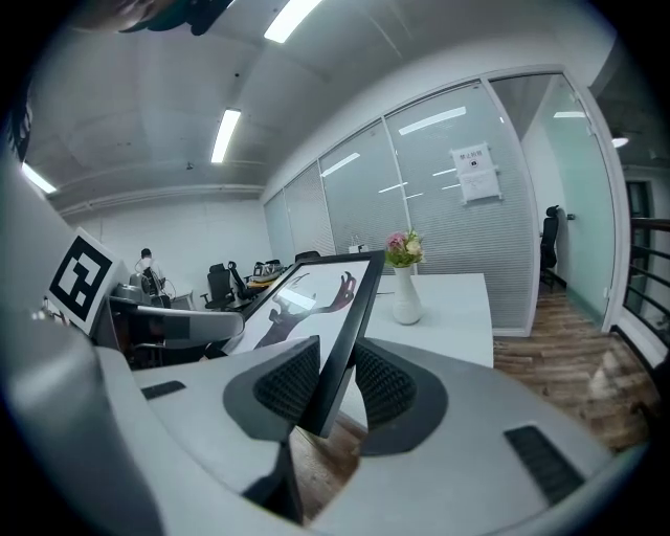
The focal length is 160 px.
Input: Where along the depth axis is the table at column 450, row 309, counting from the camera in meters? Leave out the unit.
Output: 0.5
Input: Where along the depth axis is the vase at column 405, row 294, counting from the camera in meters? Leave out the unit.
Output: 0.5
Input: Where along the depth axis is the spot at column 344, row 249, counting from the camera in meters? Leave out the unit.
Output: 2.2
Input: Where along the depth axis is the spot at column 231, row 176, counting from the camera in meters? Leave out the unit.
Output: 3.1
Input: Where along the depth axis is the spot at column 293, row 139, counting from the camera in meters? Leave out the unit.
Output: 2.4
Input: Where along the depth axis is the spot at column 252, row 178, counting from the camera in meters? Leave out the unit.
Output: 3.4
Input: Is it the spot at column 383, row 381 or the spot at column 244, row 130 that's closer to the camera?
Output: spot at column 383, row 381
Input: From the camera, how far is the spot at column 298, row 174 in meters? Leave out the unit.
Output: 2.5
